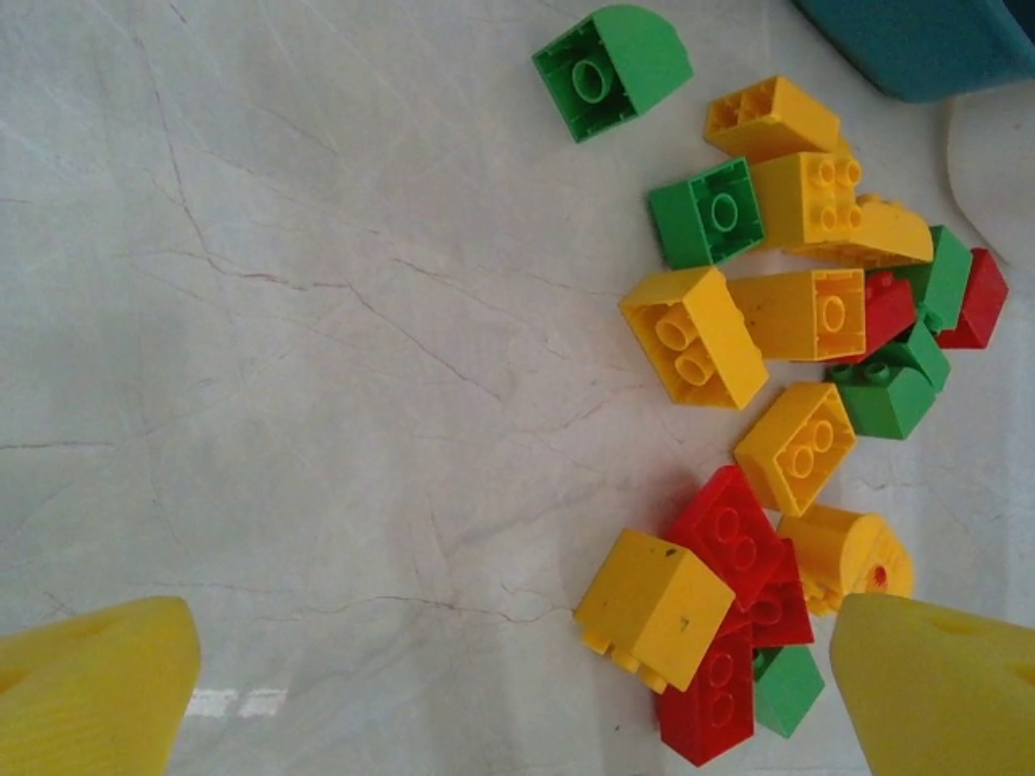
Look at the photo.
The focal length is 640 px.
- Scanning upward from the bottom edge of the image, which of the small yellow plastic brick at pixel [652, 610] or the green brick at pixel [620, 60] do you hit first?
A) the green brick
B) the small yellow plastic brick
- B) the small yellow plastic brick
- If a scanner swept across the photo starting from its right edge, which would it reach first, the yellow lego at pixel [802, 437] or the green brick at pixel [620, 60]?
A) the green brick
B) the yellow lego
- B) the yellow lego
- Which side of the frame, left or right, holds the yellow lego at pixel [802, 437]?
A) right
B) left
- A) right
